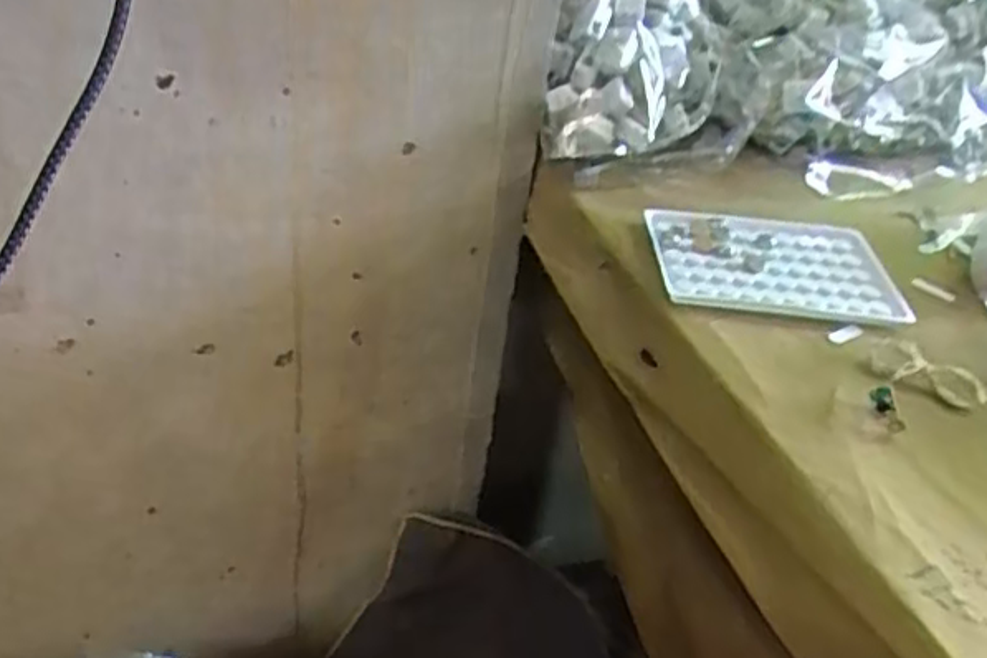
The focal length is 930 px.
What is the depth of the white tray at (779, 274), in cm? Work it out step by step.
Edge pixels: (644, 210), (915, 322)
Physical span ≈ 17.6 cm
Span in the image = sqrt((915 - 644)^2 + (322 - 210)^2) = 293 px
Depth = focal length * physical span / span in the image = 930 * 17.6 / 293 = 55.9 cm
